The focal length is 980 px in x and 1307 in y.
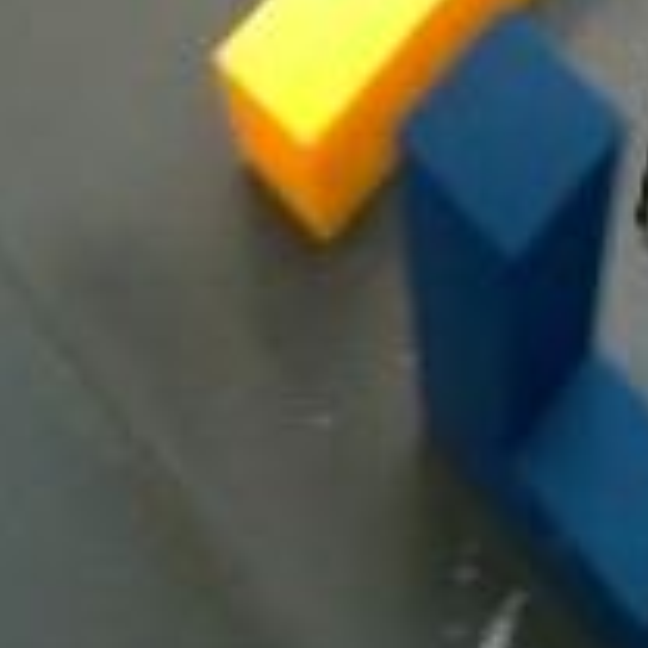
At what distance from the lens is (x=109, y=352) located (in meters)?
0.28

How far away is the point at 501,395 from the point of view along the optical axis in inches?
7.73

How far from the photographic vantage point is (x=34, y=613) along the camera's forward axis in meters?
0.21

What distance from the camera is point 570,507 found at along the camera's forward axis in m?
0.21

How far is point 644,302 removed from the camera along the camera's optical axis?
0.855ft

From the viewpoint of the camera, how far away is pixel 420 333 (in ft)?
0.72

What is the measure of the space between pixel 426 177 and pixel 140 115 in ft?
0.54

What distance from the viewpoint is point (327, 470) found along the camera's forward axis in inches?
10.20

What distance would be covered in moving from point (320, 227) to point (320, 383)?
1.34 inches

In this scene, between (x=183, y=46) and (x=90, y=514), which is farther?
(x=183, y=46)

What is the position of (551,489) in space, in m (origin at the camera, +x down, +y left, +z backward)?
(0.027, -0.050, -0.212)

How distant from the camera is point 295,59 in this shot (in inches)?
10.25

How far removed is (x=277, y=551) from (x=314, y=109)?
8.5 centimetres

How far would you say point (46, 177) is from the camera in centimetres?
30.6

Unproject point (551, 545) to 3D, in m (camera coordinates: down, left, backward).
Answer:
(0.038, -0.052, -0.222)

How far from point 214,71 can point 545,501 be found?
15.8 centimetres

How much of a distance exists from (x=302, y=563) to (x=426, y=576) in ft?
0.10

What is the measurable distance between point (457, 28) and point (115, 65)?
0.375 feet

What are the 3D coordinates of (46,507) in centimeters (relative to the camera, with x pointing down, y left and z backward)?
(3.1, 6.3, -23.3)
